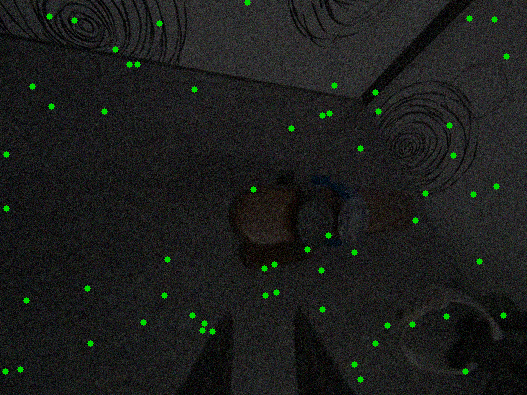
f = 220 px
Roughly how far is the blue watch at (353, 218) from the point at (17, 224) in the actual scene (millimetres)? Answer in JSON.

{"estimate_mm": 330}

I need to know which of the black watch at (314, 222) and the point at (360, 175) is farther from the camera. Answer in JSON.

{"estimate": "point at (360, 175)"}

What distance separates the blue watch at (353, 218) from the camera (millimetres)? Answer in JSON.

{"estimate_mm": 204}

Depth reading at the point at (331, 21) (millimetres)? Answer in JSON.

{"estimate_mm": 494}

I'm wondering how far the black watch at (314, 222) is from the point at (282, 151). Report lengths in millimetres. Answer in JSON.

{"estimate_mm": 281}

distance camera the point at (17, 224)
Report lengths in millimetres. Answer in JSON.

{"estimate_mm": 220}

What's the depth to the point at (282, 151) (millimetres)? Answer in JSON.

{"estimate_mm": 449}

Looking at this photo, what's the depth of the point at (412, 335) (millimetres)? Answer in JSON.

{"estimate_mm": 398}

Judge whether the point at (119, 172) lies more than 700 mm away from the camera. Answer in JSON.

{"estimate": false}

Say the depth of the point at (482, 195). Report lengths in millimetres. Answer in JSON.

{"estimate_mm": 566}

